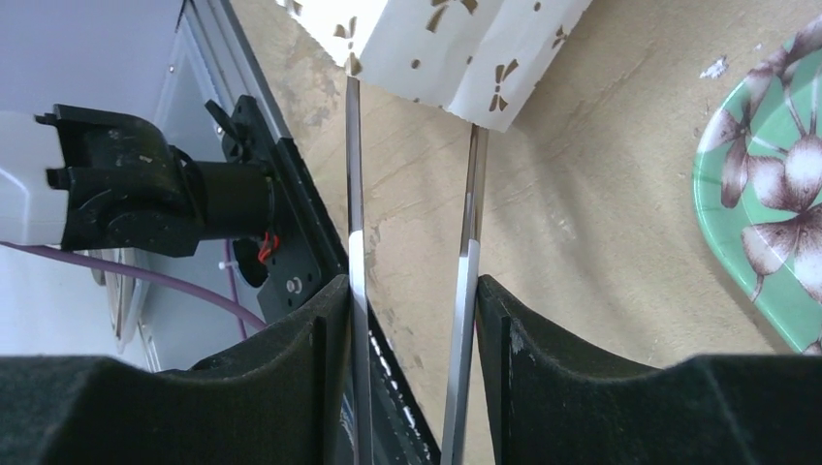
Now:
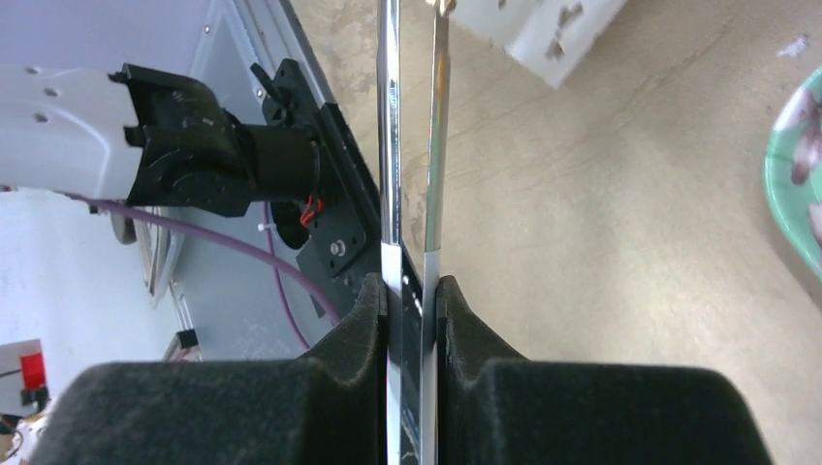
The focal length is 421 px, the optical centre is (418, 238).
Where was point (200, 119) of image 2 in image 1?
[136, 157]
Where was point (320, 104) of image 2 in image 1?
[276, 139]
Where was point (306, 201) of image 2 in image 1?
[263, 237]
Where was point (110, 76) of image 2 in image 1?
[38, 117]
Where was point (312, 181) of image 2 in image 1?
[267, 217]
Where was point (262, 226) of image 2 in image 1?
[223, 264]
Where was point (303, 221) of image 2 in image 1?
[261, 258]
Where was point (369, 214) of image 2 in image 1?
[325, 249]
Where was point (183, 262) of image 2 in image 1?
[149, 306]
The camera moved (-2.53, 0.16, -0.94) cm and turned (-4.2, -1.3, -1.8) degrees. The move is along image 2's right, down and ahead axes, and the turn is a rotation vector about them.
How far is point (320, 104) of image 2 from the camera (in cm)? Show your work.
Same point in image 1: (276, 139)
Lens distortion: small
Corrected for the turn = (276, 139) rotated by (4.2, 1.3, 1.8) degrees = (287, 102)
Parallax in x = 287 - 320 = -33 px
Pixels from centre = 287 - 418 = -131 px
Depth = (focal length × move right - pixels from centre × move ahead) / parallax = (421 × (-2.53) - (-131) × (-0.94)) / (-33) = (-1065.13 - 123.14) / (-33) = -1188.27 / (-33) = 36.0 cm
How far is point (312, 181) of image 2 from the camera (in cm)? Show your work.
Same point in image 1: (267, 217)
Lens distortion: small
Corrected for the turn = (267, 217) rotated by (4.2, 1.3, 1.8) degrees = (278, 182)
Parallax in x = 278 - 312 = -34 px
Pixels from centre = 278 - 418 = -140 px
Depth = (focal length × move right - pixels from centre × move ahead) / parallax = (421 × (-2.53) - (-140) × (-0.94)) / (-34) = (-1065.13 - 131.6) / (-34) = -1196.73 / (-34) = 35.2 cm
